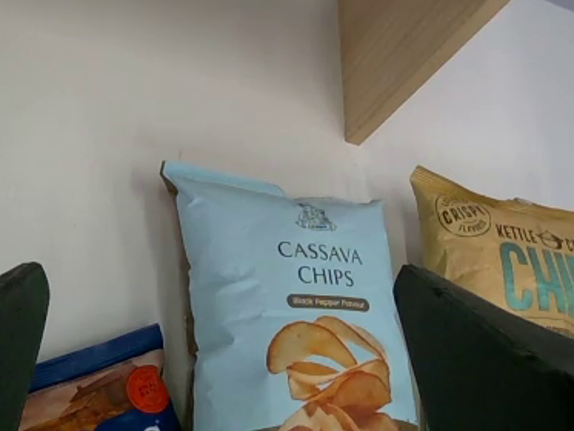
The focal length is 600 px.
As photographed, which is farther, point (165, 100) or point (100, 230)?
point (165, 100)

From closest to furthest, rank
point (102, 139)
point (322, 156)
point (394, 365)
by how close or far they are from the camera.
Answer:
1. point (394, 365)
2. point (102, 139)
3. point (322, 156)

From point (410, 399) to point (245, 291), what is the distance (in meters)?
0.133

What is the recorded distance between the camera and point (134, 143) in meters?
0.460

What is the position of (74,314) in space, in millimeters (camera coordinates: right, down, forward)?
(-140, 66, 386)

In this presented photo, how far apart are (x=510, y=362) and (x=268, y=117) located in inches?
17.85

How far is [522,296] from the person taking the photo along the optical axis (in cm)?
46.6

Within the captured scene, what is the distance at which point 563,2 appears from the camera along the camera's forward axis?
86.5 centimetres

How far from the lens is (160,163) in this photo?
0.463 metres

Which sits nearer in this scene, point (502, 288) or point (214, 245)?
point (214, 245)

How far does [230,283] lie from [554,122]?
1.700 feet

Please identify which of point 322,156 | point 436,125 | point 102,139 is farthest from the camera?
point 436,125

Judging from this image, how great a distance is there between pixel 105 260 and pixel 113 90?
0.148 metres

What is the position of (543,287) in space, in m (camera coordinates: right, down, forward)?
(0.193, 0.054, 0.473)

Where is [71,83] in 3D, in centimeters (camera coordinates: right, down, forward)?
(-17.1, -10.4, 45.8)

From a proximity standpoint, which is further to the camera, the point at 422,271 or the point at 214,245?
the point at 214,245

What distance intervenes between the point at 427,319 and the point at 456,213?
1.208 ft

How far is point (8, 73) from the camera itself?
17.23 inches

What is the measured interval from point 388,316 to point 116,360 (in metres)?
0.181

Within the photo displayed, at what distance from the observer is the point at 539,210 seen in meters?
0.523

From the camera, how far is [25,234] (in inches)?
15.45

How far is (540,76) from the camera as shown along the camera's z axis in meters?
0.754

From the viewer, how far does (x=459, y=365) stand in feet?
0.378
